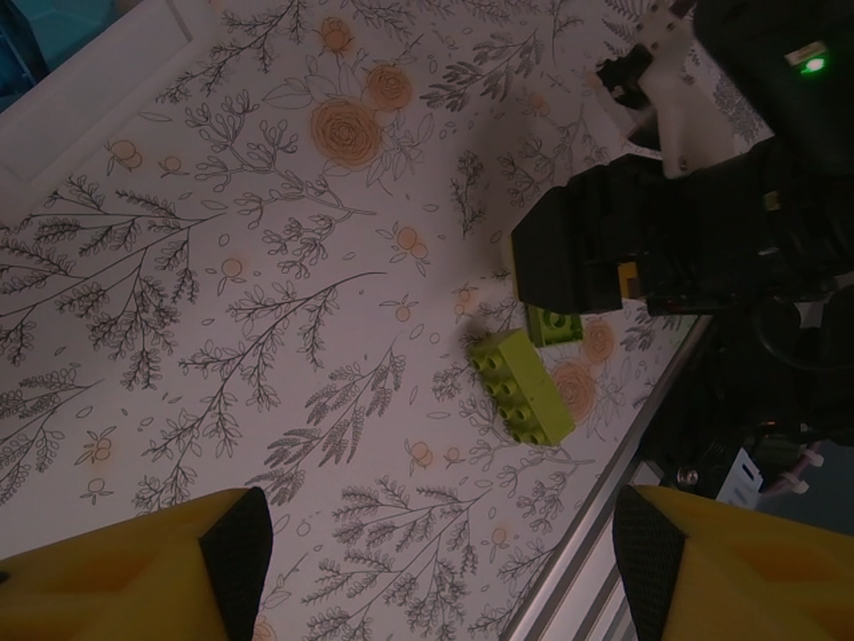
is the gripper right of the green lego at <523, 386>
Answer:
no
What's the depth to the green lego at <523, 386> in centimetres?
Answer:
27.3 centimeters
